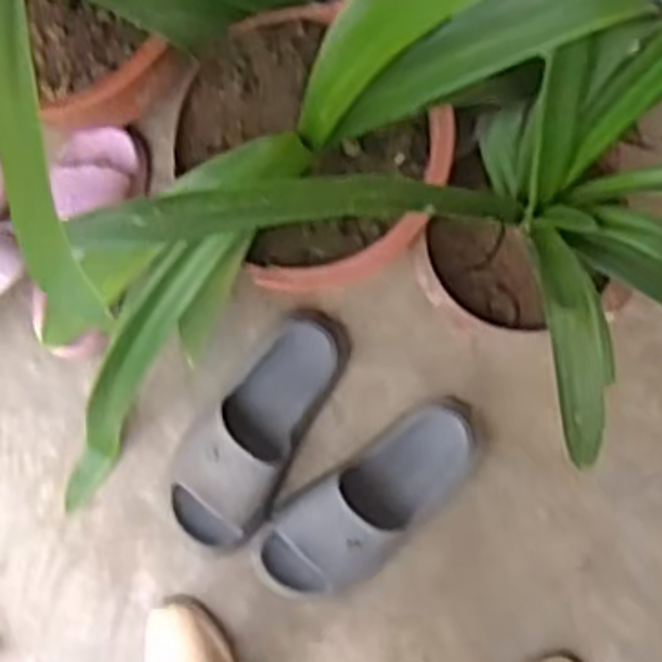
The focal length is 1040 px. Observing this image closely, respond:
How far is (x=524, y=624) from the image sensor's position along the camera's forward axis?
3.697 feet

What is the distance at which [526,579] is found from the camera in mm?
1128

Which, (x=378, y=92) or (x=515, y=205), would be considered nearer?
(x=378, y=92)

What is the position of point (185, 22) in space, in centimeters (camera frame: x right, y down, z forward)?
(-13.5, -28.5, 99.1)

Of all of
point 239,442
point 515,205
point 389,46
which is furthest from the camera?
point 239,442

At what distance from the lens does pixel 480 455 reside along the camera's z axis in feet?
3.66

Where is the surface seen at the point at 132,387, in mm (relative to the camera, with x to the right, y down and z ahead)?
(-198, 57, 1038)

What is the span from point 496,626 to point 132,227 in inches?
23.99

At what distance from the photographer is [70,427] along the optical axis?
1.15m

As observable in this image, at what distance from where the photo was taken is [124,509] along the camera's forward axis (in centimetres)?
113.6

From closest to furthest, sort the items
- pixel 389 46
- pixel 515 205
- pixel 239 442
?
pixel 389 46, pixel 515 205, pixel 239 442

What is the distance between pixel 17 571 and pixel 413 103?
2.201 ft

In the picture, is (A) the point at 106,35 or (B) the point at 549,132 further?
(A) the point at 106,35

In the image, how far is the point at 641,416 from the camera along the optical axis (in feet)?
3.65

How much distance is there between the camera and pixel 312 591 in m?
1.11

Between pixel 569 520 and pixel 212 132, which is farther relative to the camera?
pixel 569 520

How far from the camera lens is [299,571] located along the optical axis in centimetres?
108.5

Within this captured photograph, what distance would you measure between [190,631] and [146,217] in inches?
19.18

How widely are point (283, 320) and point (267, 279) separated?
0.507 feet

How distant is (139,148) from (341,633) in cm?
56.9

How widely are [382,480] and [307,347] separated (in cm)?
16.5

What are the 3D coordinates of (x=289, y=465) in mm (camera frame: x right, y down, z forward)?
(-45, 145, 1115)

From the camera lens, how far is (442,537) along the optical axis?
1.12 meters
